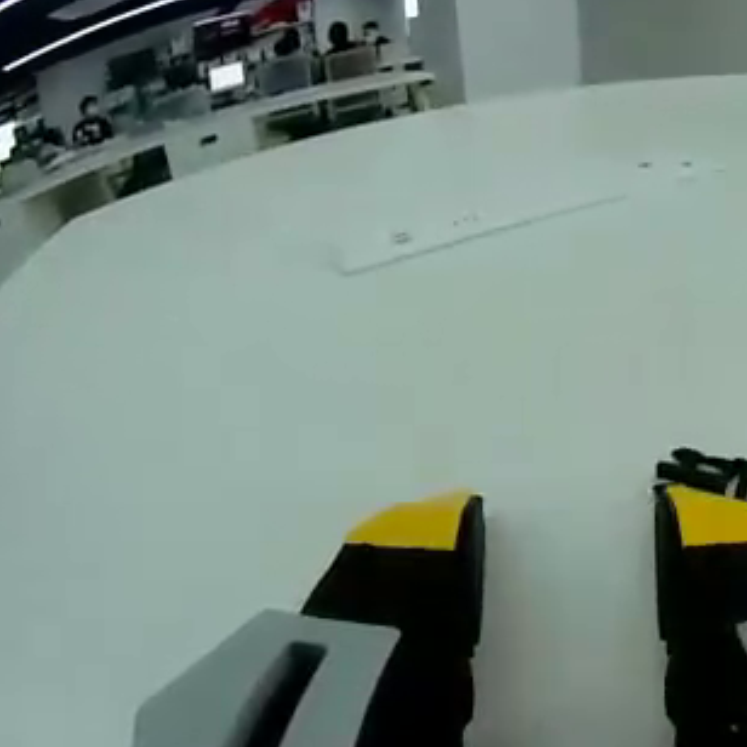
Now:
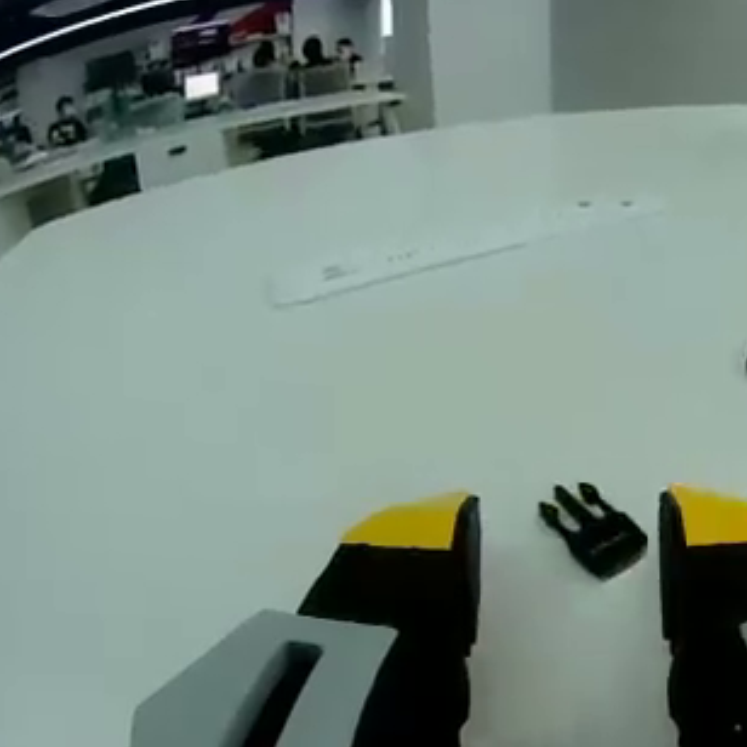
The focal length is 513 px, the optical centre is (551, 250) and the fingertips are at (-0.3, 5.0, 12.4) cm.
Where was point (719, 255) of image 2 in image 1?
out of view
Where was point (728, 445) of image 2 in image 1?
out of view
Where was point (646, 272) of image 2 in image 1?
[716, 231]
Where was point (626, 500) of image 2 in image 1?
[735, 451]
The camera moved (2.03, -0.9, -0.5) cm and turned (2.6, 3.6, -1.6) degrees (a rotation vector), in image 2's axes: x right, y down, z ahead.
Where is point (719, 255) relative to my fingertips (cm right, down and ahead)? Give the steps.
In image 1: out of view, so can't triangulate
Depth by eye ≈ 30.9 cm
Right of the camera ≈ 10.5 cm
Down from the camera ≈ 0.3 cm
Offset = (right, down, depth) - fingertips = (10.5, 0.3, 30.9) - (-0.3, 5.0, 12.4) = (10.8, -4.7, 18.5) cm
Would the fingertips close on that exact spot? no
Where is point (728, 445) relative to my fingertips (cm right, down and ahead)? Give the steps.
In image 1: out of view, so can't triangulate
Depth by eye ≈ 15.7 cm
Right of the camera ≈ 6.0 cm
Down from the camera ≈ 6.6 cm
Offset = (right, down, depth) - fingertips = (6.0, 6.6, 15.7) - (-0.3, 5.0, 12.4) = (6.3, 1.6, 3.3) cm
Would the fingertips close on that exact spot? no
